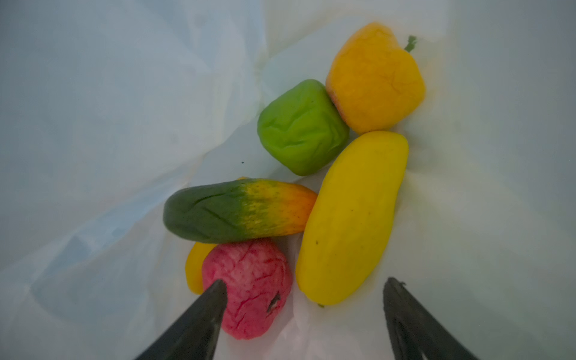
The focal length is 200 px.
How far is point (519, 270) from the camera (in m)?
0.111
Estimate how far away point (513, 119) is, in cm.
13.3
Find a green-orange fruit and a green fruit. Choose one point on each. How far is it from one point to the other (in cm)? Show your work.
Green-orange fruit: pixel (237, 210), depth ≈ 14.4 cm
Green fruit: pixel (302, 127), depth ≈ 14.8 cm
Offset across the image ≈ 7.3 cm
Depth offset = 14.8 - 14.4 = 0.4 cm
Distance = sqrt(offset across the image^2 + depth offset^2) = sqrt(7.3^2 + 0.4^2) = 7.3 cm
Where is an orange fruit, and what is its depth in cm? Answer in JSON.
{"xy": [375, 78], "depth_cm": 12.5}
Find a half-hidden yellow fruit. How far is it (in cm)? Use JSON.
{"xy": [194, 268], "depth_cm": 19.8}
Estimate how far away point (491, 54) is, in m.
0.152
